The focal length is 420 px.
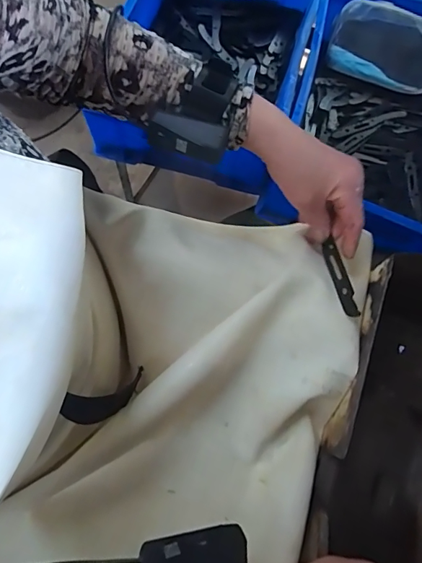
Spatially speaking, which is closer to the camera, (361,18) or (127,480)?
(127,480)

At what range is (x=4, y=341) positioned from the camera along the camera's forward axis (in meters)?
0.205

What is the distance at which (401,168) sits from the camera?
692mm

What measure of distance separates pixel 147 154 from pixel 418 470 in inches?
21.94

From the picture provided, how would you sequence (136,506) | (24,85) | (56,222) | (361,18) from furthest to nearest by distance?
1. (361,18)
2. (136,506)
3. (24,85)
4. (56,222)

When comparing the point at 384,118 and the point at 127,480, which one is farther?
the point at 384,118

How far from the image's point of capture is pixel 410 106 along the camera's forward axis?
27.98 inches

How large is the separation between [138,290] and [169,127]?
6.33 inches

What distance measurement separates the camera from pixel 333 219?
16.62 inches

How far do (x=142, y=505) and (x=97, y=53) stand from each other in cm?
40.0

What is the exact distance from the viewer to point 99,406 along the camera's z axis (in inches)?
12.47

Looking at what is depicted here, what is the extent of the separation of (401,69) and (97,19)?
57.1 centimetres

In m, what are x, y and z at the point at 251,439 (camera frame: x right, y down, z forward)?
(0.037, 0.153, 0.429)

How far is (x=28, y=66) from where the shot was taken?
11.49 inches

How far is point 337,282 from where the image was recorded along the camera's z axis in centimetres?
42.7

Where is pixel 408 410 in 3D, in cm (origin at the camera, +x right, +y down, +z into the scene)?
(24.3, 15.7, 55.7)

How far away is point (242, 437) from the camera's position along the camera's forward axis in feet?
1.406

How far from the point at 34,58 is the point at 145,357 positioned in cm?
27.9

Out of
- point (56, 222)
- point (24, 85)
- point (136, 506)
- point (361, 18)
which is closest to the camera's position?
point (56, 222)

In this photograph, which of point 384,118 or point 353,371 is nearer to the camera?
point 353,371

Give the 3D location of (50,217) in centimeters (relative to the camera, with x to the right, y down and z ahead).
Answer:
(-9.3, -3.8, 23.3)

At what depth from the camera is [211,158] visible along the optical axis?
35.5 cm

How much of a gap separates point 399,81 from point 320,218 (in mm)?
464
